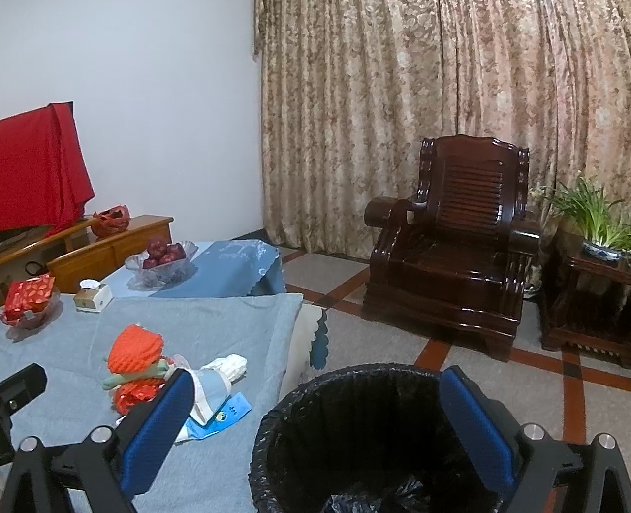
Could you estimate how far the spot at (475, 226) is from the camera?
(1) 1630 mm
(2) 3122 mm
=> 1
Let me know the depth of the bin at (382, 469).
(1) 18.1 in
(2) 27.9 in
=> 1
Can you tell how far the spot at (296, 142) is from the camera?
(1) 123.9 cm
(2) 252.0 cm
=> 2
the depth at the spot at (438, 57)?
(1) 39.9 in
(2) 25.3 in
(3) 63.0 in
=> 3
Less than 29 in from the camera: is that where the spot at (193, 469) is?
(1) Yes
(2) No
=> 1
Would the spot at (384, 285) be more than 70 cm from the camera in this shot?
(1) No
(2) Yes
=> 2
